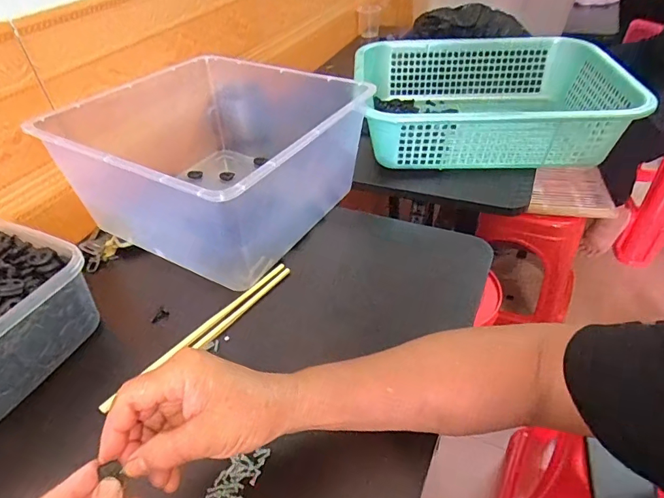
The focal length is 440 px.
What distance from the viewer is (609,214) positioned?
1.03 meters

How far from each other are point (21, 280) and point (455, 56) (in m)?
0.72

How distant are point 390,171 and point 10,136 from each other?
1.544 ft

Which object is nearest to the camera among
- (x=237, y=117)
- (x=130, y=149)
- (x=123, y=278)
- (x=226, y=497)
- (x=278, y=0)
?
(x=226, y=497)

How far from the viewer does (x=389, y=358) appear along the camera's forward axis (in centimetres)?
34.0

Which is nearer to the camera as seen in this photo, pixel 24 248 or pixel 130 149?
pixel 24 248

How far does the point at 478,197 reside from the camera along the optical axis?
23.45 inches

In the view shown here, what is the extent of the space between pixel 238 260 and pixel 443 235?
24.5 cm

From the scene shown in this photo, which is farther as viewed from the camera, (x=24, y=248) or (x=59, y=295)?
(x=24, y=248)

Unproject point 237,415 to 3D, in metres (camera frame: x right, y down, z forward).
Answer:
(-0.058, 0.103, 0.273)

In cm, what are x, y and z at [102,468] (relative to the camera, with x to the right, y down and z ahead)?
(-14.1, 13.4, 27.2)

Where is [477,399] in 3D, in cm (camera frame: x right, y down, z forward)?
(10.8, 11.1, 32.9)

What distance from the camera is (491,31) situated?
751mm

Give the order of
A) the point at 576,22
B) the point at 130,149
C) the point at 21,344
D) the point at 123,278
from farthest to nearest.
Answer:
the point at 576,22 → the point at 130,149 → the point at 123,278 → the point at 21,344

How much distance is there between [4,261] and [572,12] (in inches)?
54.51

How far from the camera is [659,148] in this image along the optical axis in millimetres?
1246

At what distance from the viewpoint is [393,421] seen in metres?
0.33

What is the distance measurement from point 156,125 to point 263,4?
0.63 meters

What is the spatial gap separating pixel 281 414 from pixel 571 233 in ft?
3.19

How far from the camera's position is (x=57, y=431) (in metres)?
0.44

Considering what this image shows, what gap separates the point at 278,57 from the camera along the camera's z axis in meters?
1.30

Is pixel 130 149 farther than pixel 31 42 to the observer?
Yes

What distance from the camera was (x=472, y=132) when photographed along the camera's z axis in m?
0.58
